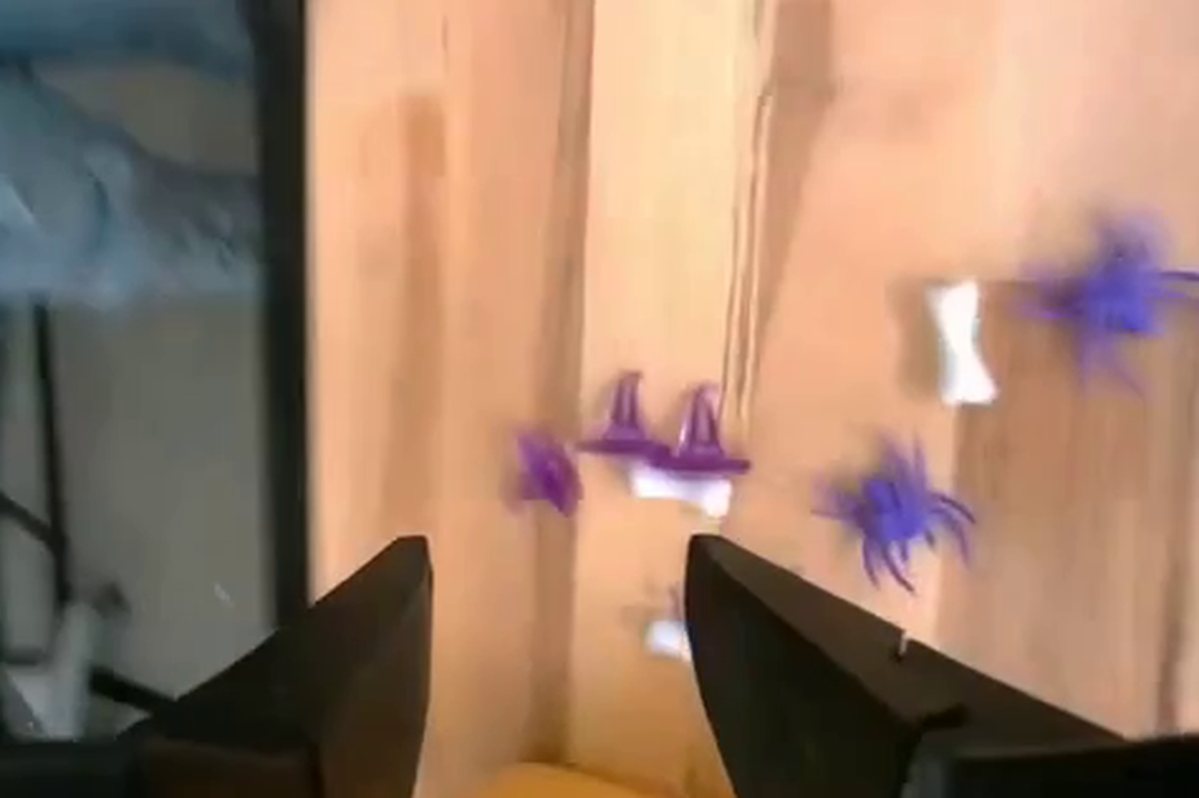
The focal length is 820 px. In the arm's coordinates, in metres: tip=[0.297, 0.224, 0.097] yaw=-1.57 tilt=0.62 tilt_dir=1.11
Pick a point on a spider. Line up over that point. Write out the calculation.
Spider: at (894, 506)
Going straight down, the gripper lands at: (768, 472)
Gap right in the image ≈ 0.027 m
Gap up in the image ≈ -0.005 m
Image right, in the arm's axes = (cos(yaw), sin(yaw)) = (cos(-1.57), sin(-1.57)) = (0.001, -1.000)
Image up, in the arm's axes = (-sin(yaw), cos(yaw)) = (1.000, 0.001)
Move = gap right × image right + gap up × image up = 0.027 × (0.001, -1.000) + (-0.005) × (1.000, 0.001) = (-0.005, -0.027) m
New position = tip + move = (0.297, 0.224) + (-0.005, -0.027) = (0.292, 0.197) m
Length of the move = √((-0.005)² + (-0.027)²) = 0.027 m
Already lined up (within 0.02 m)? 0.027 ≥ 0.02, so no
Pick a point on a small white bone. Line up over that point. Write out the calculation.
Small white bone: at (968, 387)
Going straight down, the gripper lands at: (768, 472)
Gap right in the image ≈ 0.040 m
Gap up in the image ≈ 0.022 m
Image right, in the arm's axes = (cos(yaw), sin(yaw)) = (cos(-1.57), sin(-1.57)) = (0.001, -1.000)
Image up, in the arm's axes = (-sin(yaw), cos(yaw)) = (1.000, 0.001)
Move = gap right × image right + gap up × image up = 0.040 × (0.001, -1.000) + 0.022 × (1.000, 0.001) = (0.022, -0.040) m
New position = tip + move = (0.297, 0.224) + (0.022, -0.040) = (0.319, 0.184) m
Length of the move = √(0.022² + (-0.040)²) = 0.046 m
Already lined up (within 0.02 m)? 0.046 ≥ 0.02, so no
